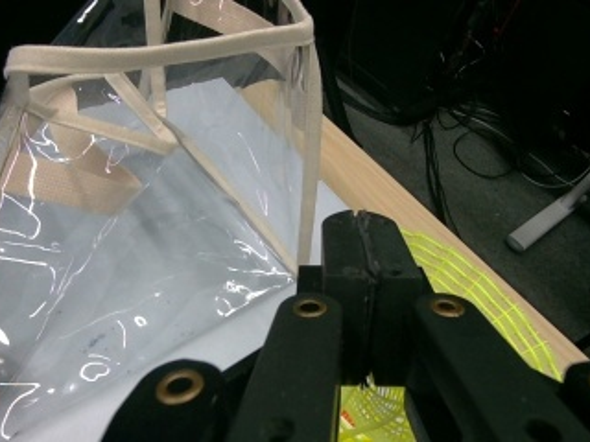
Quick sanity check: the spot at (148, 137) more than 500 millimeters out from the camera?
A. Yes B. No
B.
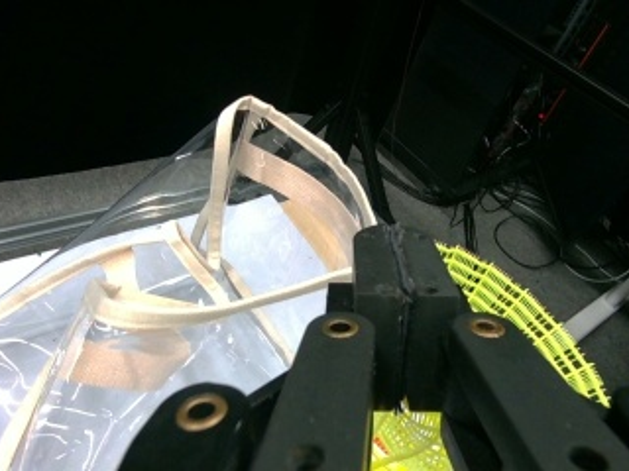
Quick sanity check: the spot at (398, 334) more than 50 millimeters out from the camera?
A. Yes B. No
A.
